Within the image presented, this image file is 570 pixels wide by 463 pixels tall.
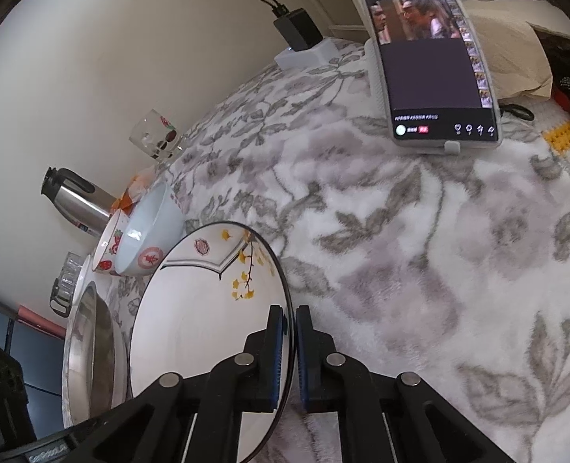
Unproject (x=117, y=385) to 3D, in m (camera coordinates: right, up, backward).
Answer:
(-0.175, -0.156, -0.167)

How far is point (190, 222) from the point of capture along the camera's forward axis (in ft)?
0.873

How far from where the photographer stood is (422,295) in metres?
0.100

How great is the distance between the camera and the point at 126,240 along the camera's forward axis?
0.853ft

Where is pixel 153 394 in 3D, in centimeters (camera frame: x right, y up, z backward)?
(-4.1, -5.0, -5.4)

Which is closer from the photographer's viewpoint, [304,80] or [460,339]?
[460,339]

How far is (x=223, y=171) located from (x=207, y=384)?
0.248 meters

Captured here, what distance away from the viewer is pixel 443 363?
78mm

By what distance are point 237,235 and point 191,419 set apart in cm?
12.7

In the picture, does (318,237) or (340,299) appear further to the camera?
(318,237)

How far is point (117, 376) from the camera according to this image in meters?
0.174

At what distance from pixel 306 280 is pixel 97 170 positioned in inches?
28.83

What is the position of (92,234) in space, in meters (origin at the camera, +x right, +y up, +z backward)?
(-0.522, 0.003, -0.507)

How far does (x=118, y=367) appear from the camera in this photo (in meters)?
0.182

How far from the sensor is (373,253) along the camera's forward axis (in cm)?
12.5

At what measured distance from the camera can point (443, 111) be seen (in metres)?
0.110

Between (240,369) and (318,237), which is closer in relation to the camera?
(240,369)

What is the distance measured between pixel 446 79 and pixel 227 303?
21.3 centimetres

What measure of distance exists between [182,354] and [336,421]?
0.134m

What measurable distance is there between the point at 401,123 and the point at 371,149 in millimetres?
33

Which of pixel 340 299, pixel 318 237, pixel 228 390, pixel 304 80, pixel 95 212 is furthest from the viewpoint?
pixel 95 212

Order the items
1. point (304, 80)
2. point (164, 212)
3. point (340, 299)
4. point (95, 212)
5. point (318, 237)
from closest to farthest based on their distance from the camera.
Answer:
point (340, 299)
point (318, 237)
point (164, 212)
point (304, 80)
point (95, 212)

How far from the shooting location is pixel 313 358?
3.14 inches
